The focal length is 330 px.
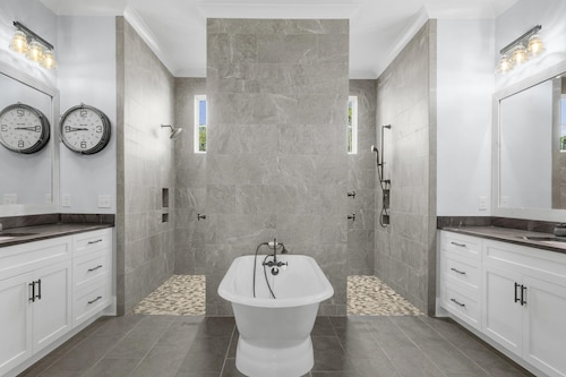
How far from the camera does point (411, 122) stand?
3602 mm

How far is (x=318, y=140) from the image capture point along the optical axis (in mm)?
3228

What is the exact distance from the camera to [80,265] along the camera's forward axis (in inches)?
108

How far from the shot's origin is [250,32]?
3281mm

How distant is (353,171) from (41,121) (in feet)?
12.1

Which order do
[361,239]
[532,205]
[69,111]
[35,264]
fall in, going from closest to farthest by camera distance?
[35,264]
[532,205]
[69,111]
[361,239]

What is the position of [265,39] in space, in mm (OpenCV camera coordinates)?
(-166, -1459, 3271)

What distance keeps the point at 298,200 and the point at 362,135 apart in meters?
2.16

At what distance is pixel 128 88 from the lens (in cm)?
337

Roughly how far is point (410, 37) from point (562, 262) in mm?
2816

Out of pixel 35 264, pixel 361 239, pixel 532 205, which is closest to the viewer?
pixel 35 264

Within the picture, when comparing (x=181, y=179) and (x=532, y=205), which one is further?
(x=181, y=179)

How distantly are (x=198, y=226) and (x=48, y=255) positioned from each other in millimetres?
2507

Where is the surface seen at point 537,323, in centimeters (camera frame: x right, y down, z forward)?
(159, 84, 194)

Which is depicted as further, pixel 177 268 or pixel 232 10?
pixel 177 268

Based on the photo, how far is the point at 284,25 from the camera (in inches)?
129

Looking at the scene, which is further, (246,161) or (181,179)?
(181,179)

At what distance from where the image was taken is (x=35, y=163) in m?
3.00

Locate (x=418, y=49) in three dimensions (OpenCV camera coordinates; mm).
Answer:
(1436, -1466, 3456)

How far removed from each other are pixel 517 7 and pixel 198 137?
402 cm

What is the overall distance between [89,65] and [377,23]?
9.69 ft

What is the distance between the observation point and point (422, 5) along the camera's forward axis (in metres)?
3.18

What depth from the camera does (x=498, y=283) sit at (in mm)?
2303
